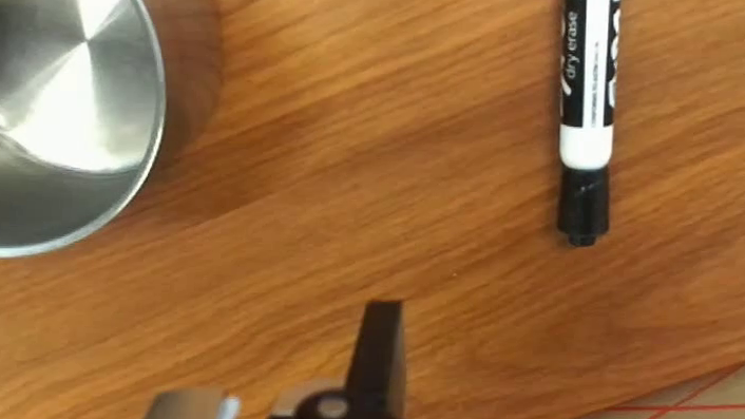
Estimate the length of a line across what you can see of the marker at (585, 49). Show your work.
Actual span ≈ 1.8 cm
Opposite edges: (562, 49), (617, 51)
Apparent span = √((617 − 562)² + (51 − 49)²) = 55 px
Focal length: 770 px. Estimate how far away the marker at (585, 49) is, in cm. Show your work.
Distance = focal length × actual span / apparent span = 770 × 1.8 / 55 = 25.2 cm
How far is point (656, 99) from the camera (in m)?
0.27
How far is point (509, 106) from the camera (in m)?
0.27
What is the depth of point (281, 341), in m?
0.30
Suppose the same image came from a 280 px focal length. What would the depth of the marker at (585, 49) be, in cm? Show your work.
Distance = focal length × actual span / apparent span = 280 × 1.8 / 55 = 9.2 cm
